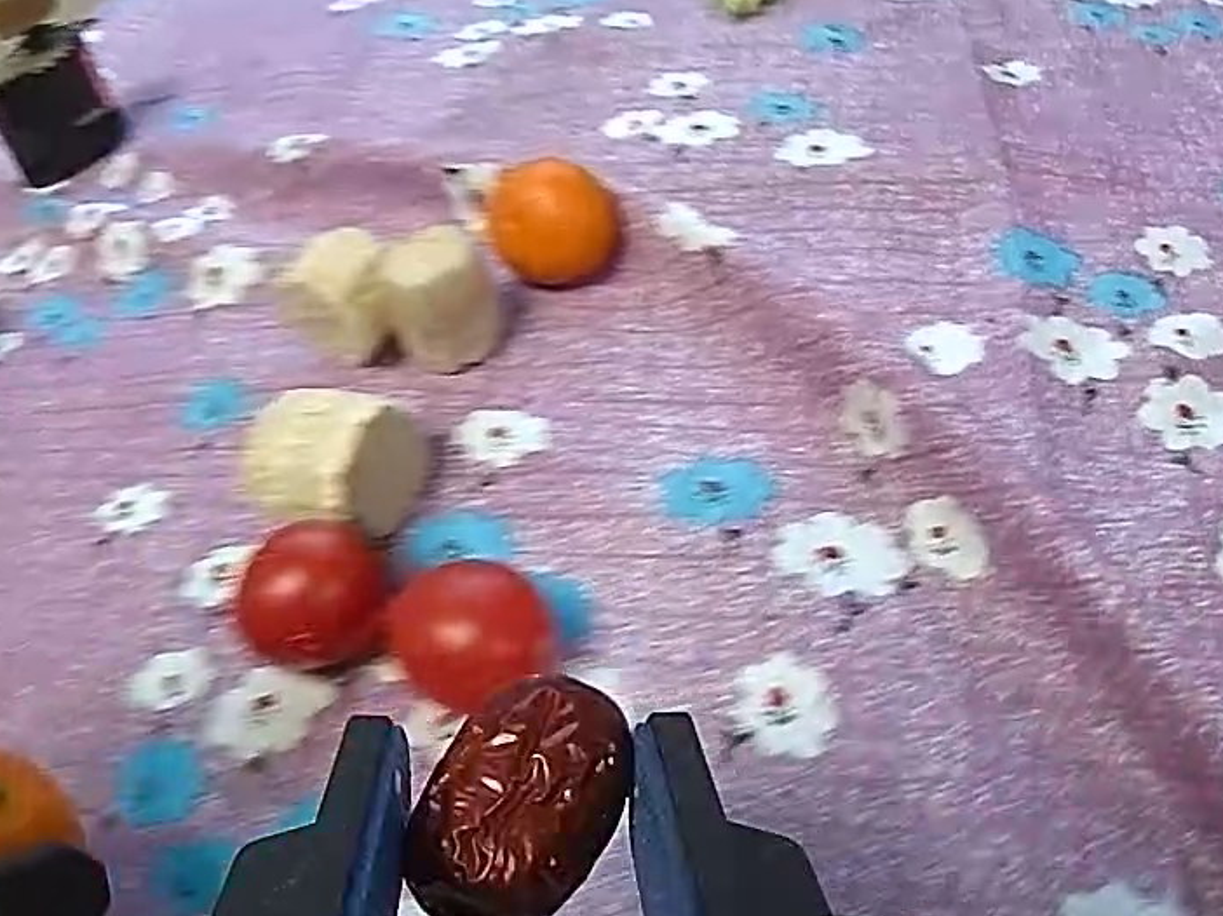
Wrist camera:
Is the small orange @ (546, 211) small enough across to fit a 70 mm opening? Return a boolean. True
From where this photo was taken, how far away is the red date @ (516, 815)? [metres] 0.110 m.
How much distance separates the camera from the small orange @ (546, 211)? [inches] 10.5 in.
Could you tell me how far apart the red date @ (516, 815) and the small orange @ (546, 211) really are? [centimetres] 18.9 cm.
